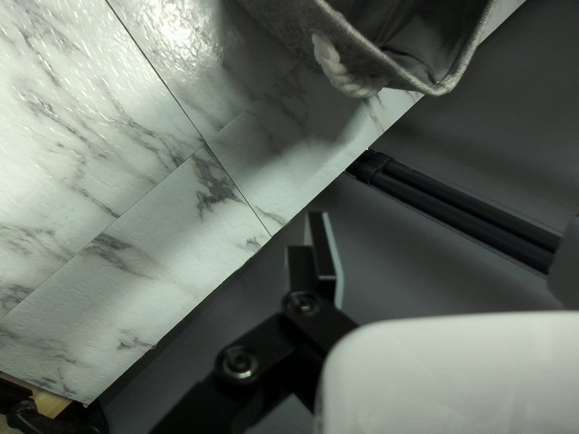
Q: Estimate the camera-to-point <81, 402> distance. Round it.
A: 44 cm
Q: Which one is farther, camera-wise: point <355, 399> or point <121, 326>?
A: Point <121, 326>
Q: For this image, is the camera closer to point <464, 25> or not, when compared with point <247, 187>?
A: Yes
